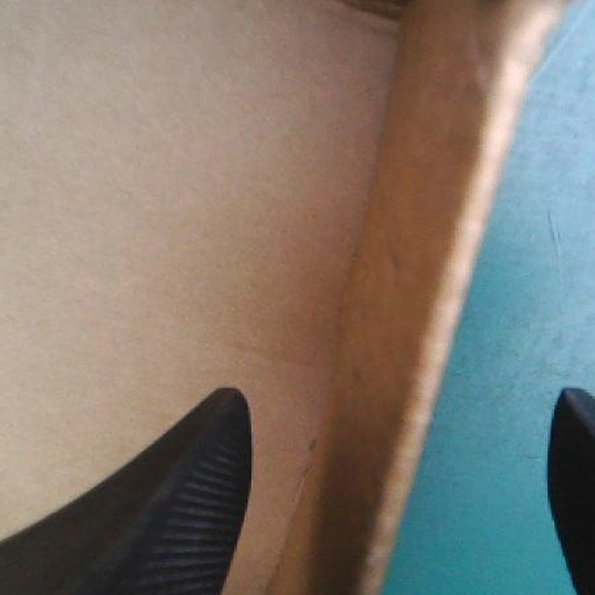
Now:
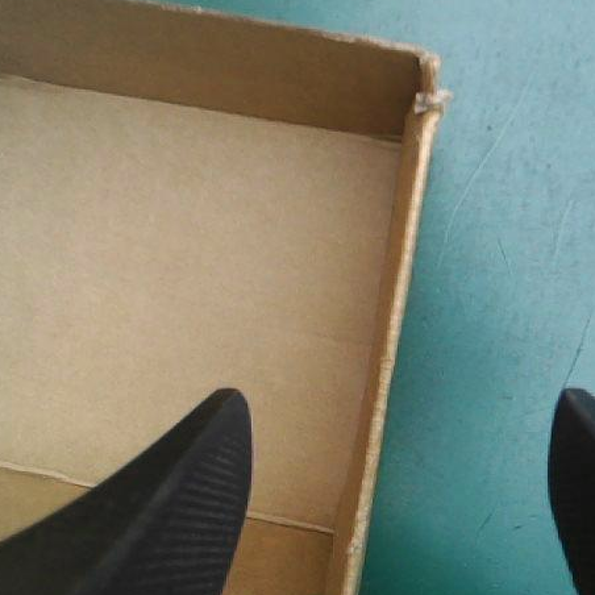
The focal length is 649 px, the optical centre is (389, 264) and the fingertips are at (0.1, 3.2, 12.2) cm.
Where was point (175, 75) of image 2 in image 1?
out of view
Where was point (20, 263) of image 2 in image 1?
out of view
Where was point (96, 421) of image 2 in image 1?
out of view
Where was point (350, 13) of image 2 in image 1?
out of view
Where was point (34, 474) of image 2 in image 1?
out of view
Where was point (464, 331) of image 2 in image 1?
[473, 354]
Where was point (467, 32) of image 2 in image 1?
out of view
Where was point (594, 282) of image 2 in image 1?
out of view
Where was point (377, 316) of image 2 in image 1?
[340, 325]
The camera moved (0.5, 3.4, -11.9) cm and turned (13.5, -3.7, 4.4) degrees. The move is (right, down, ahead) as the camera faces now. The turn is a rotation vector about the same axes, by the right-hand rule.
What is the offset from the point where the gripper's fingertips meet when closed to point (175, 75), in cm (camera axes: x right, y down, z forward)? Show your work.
In image 1: out of view, so can't triangulate
Estimated depth ≈ 25.4 cm
Right of the camera = (x − centre x) × depth / focal length = (175 − 389) × 25.4 / 649 = -8.4 cm
Down from the camera = (y − centre y) × depth / focal length = (75 − 264) × 25.4 / 649 = -7.4 cm
From the fingertips = (right, down, depth) − fingertips = (-8.4, -7.4, 25.4) − (0.1, 3.2, 12.2) = (-8.5, -10.6, 13.2) cm
Between the fingers? no
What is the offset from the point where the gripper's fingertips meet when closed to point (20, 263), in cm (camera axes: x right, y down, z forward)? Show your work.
In image 1: out of view, so can't triangulate
Estimated depth ≈ 28.9 cm
Right of the camera ≈ -16.2 cm
Down from the camera ≈ 0.0 cm
From the fingertips = (right, down, depth) − fingertips = (-16.2, 0.0, 28.9) − (0.1, 3.2, 12.2) = (-16.3, -3.2, 16.7) cm
Between the fingers? no
